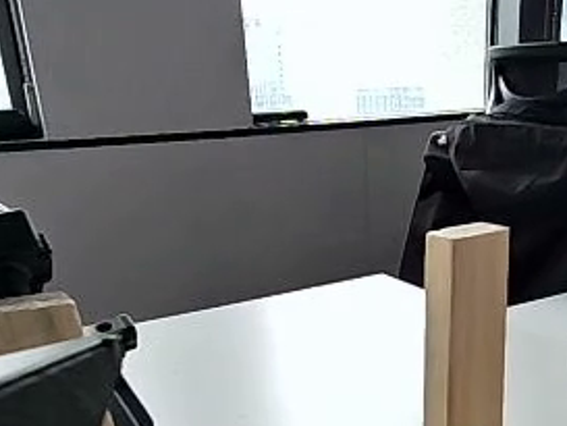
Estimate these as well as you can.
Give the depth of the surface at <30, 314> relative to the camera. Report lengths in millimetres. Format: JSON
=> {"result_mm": 184}
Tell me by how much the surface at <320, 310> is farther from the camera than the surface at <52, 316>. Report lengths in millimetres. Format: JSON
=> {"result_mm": 667}
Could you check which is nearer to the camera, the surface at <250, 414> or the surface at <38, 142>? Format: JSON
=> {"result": "surface at <250, 414>"}
